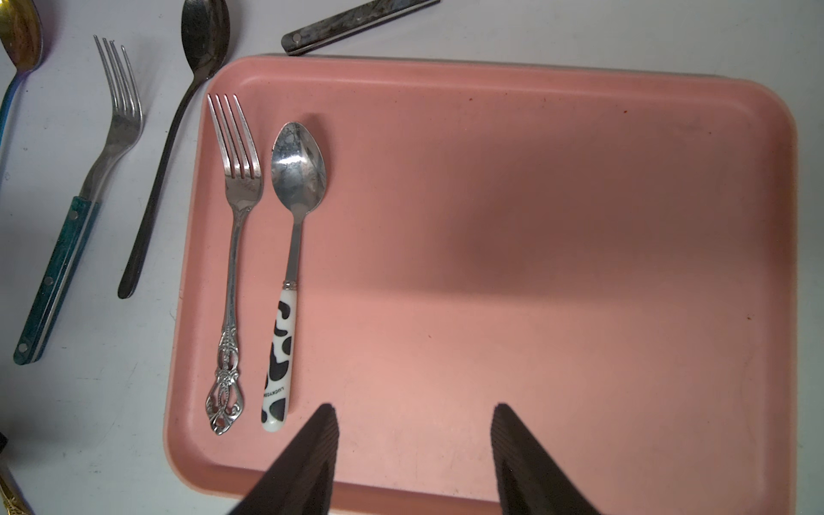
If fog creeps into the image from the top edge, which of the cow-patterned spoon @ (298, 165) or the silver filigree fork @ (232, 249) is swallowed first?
the cow-patterned spoon

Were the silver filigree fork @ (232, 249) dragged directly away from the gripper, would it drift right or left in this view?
left

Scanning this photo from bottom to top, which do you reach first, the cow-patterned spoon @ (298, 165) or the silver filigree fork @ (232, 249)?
the silver filigree fork

